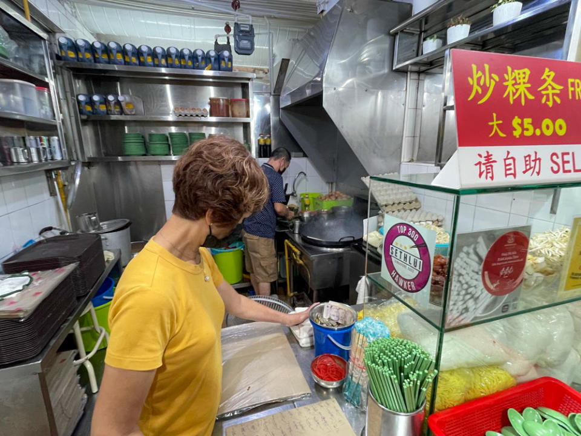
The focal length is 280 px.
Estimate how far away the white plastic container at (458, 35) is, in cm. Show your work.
Opposite edges: (446, 36), (470, 28)
Physical span ≈ 15.5 cm
Span in pixels = √((470 - 446)² + (36 - 28)²) = 25 px
Distance = focal length · physical span / span in pixels = 280 · 15.5 / 25 = 173.6 cm
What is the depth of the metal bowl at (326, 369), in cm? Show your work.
Opposite edges: (310, 370), (346, 370)
Physical span ≈ 11.5 cm
Span in pixels = 346 - 310 = 36 px
Distance = focal length · physical span / span in pixels = 280 · 11.5 / 36 = 89.4 cm
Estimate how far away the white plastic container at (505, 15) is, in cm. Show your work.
Opposite edges: (492, 16), (522, 6)
Physical span ≈ 16.5 cm
Span in pixels = √((522 - 492)² + (16 - 6)²) = 32 px
Distance = focal length · physical span / span in pixels = 280 · 16.5 / 32 = 144.4 cm
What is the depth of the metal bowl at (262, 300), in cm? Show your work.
Opposite edges: (224, 323), (292, 307)
Physical span ≈ 35.8 cm
Span in pixels = √((292 - 224)² + (323 - 307)²) = 70 px
Distance = focal length · physical span / span in pixels = 280 · 35.8 / 70 = 143.2 cm
